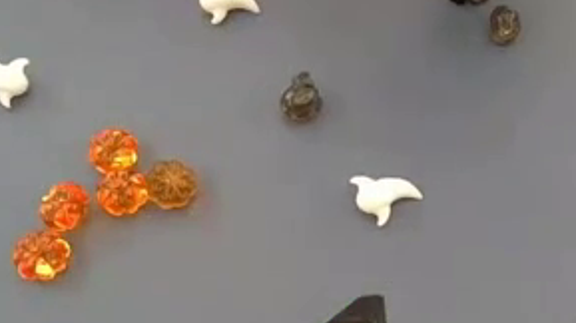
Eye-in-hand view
Between the spot at pixel (543,204) and the spot at pixel (8,40), which is at greater depth?
spot at pixel (8,40)
How far from the camera would you say the spot at pixel (142,282) is? Measure in m. Leave out the unit.
0.307
I'm wondering how far the spot at pixel (142,282) is from the spot at pixel (246,314). Measure in m. Leave out the unit.
0.050
